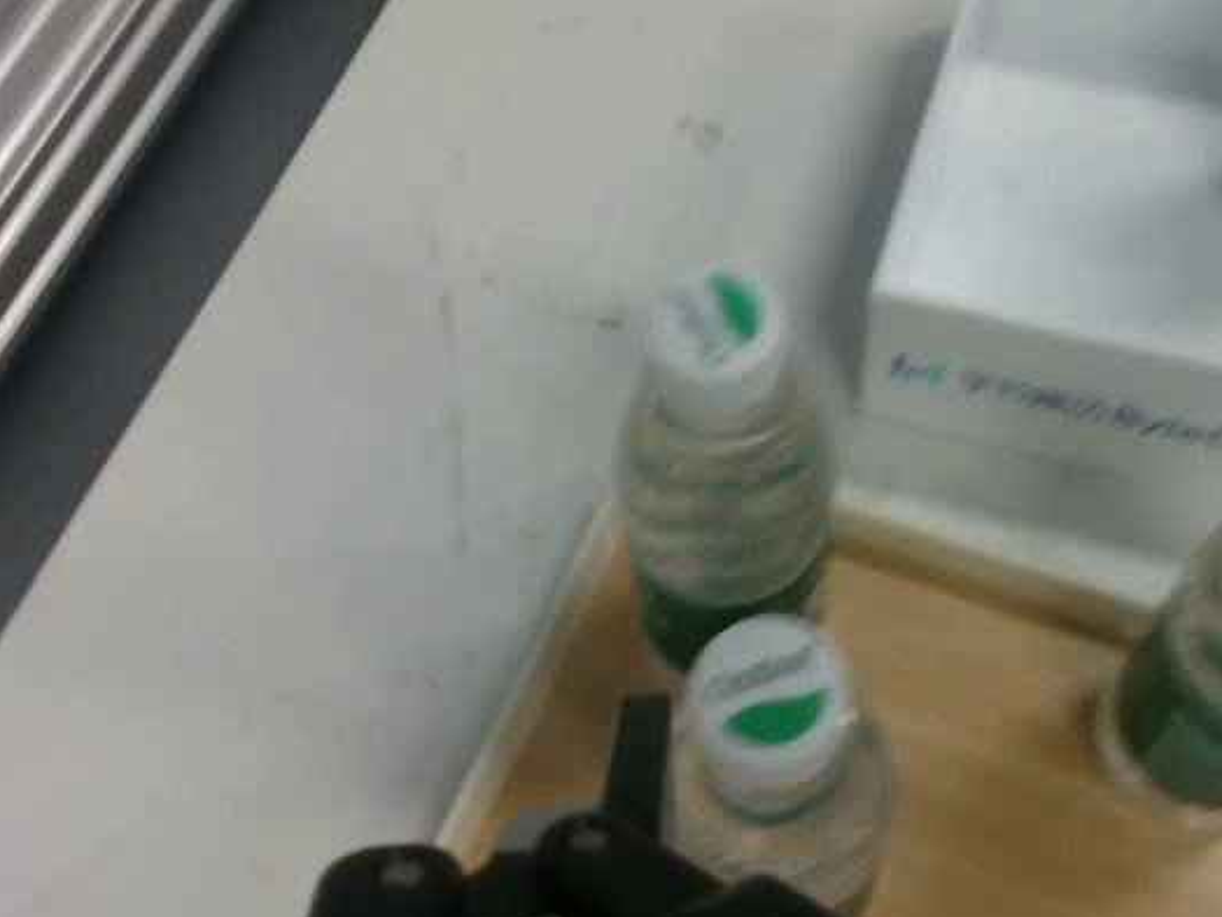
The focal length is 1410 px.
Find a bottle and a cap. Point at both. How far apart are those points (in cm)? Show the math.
Bottle: pixel (724, 465), depth: about 33.6 cm
Cap: pixel (719, 337), depth: about 31.1 cm
Offset across the image: about 2.8 cm
Depth offset = 33.6 - 31.1 = 2.5 cm
Total distance = sqrt(offset across the image^2 + depth offset^2) = sqrt(2.8^2 + 2.5^2) = 3.8 cm
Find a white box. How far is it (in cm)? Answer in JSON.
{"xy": [1076, 302], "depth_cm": 53.1}
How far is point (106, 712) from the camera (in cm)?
47.4
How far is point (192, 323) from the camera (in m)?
0.55
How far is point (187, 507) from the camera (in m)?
0.51
